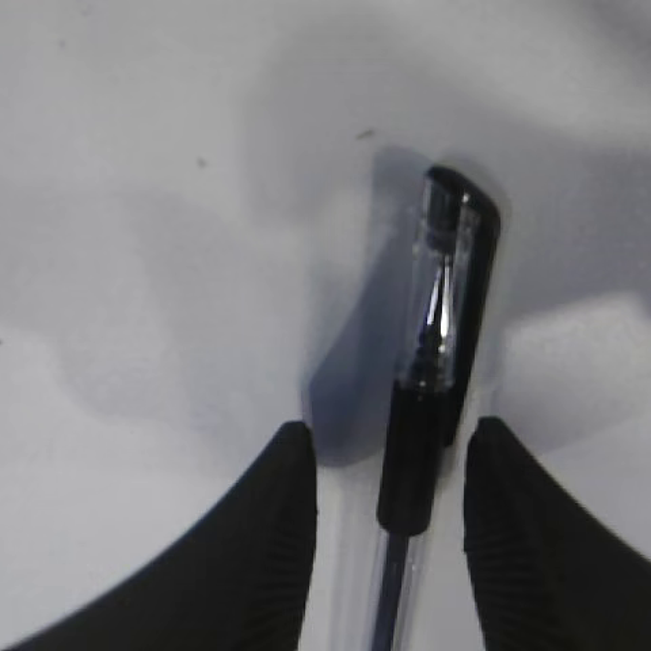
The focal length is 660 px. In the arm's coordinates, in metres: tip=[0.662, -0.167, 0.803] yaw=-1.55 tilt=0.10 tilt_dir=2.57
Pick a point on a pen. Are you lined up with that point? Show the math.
Pen: pixel (459, 223)
Where the gripper would land: (386, 438)
Error right in the image: about 0.011 m
Error up in the image: about 0.042 m
Image right, in the arm's axes = (cos(yaw), sin(yaw)) = (cos(-1.55), sin(-1.55)) = (0.021, -1.000)
Image up, in the arm's axes = (-sin(yaw), cos(yaw)) = (1.000, 0.021)
Move = error right * image right + error up * image up = 0.011 * (0.021, -1.000) + 0.042 * (1.000, 0.021) = (0.042, -0.010) m
Goal = tip + move = (0.662, -0.167) + (0.042, -0.010) = (0.704, -0.177) m
Distance to move = sqrt(0.042^2 + (-0.010)^2) = 0.043 m
Lined up (within 0.02 m)? 0.043 >= 0.02, so no
